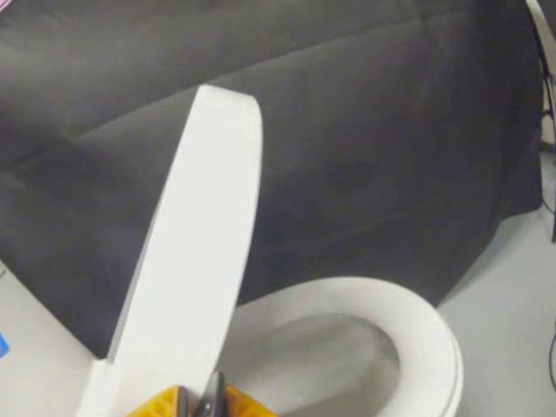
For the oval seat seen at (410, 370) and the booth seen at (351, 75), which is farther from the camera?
The booth.
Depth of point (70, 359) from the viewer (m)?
Approx. 0.432 m.
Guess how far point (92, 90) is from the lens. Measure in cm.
Approx. 56.8 cm.
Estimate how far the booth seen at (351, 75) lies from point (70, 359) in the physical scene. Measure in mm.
Approx. 664 mm.
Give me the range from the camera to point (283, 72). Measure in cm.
Approx. 59.9 cm.
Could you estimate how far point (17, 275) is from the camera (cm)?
Approx. 66.7 cm.
